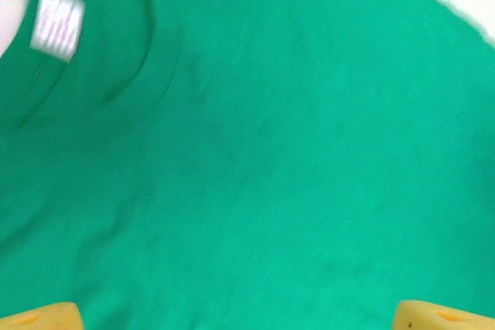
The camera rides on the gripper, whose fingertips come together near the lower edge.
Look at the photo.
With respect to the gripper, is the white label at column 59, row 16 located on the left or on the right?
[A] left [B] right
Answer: A
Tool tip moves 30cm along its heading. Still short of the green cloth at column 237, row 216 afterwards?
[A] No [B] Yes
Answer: A
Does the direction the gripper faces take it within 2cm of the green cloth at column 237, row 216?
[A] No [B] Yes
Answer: A
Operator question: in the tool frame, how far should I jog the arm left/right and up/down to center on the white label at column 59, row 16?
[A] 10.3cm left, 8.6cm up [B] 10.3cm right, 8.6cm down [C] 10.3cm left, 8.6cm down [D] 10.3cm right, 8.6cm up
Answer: A
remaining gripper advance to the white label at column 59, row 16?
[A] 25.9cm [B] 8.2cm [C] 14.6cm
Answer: C
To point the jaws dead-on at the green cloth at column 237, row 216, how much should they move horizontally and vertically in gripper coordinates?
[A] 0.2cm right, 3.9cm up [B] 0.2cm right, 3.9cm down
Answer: B
